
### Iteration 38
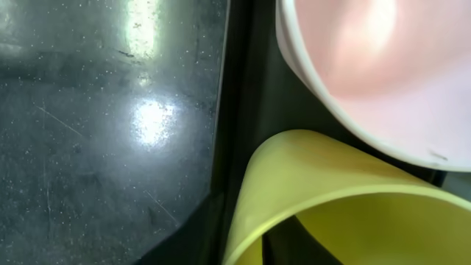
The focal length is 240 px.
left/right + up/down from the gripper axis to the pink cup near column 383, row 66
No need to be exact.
7 centimetres to the right / 5 centimetres up.
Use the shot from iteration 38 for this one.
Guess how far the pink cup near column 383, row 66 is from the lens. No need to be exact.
12 centimetres.

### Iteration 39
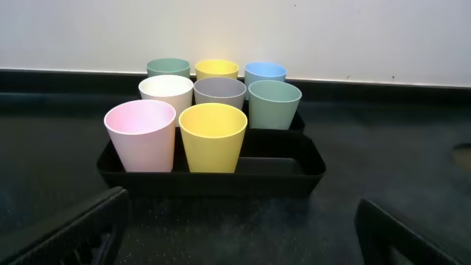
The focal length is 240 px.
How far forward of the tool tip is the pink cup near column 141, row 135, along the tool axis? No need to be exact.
14 centimetres.

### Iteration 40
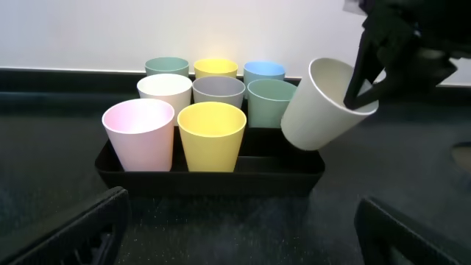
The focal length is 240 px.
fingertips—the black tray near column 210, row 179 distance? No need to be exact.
17 centimetres.

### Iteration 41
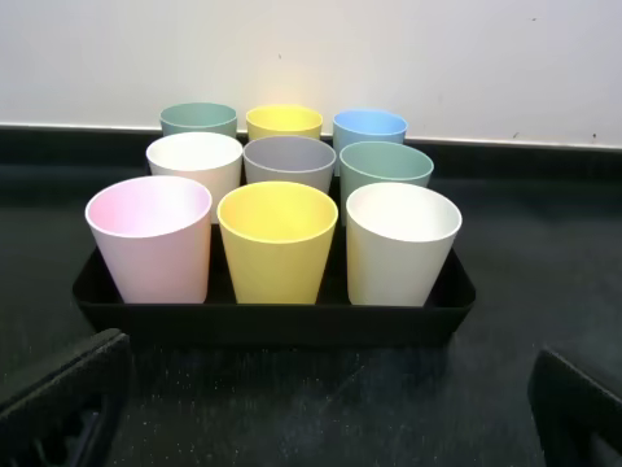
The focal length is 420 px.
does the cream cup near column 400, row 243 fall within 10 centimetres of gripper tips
No.
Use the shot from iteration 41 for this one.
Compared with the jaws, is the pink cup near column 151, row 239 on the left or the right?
Left.
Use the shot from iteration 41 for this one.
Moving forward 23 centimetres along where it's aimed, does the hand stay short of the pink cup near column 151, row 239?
No.
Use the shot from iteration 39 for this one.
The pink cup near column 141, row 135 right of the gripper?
No.
